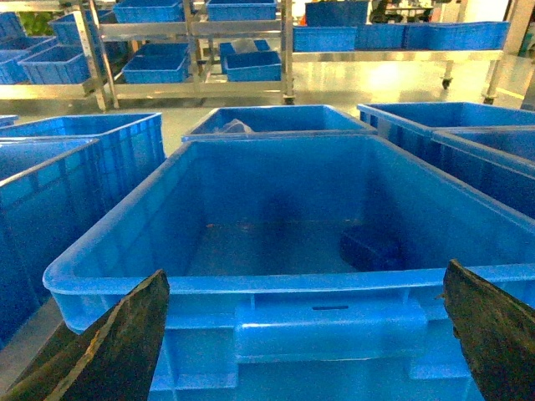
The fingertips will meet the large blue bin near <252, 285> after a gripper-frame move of 0.02m left, 0.05m down and 0.05m forward.
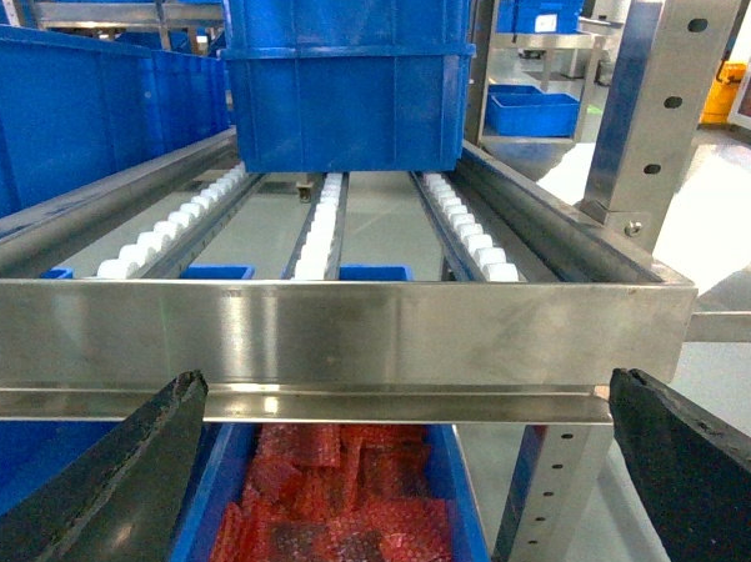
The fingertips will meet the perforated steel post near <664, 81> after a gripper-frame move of 0.19m right, 0.02m up and 0.29m forward.
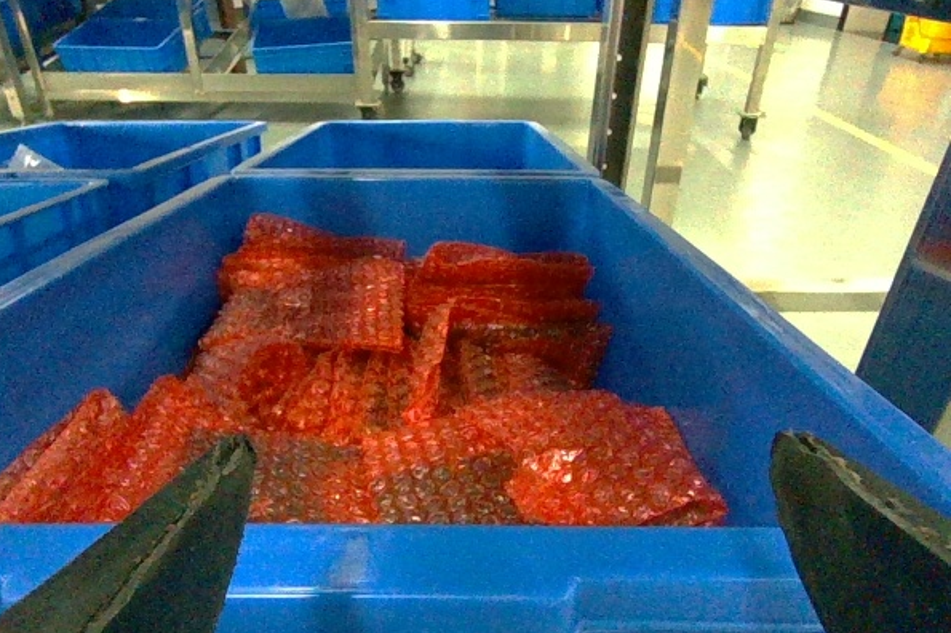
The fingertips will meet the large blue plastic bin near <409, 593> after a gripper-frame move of 0.02m left, 0.05m down and 0.02m forward.
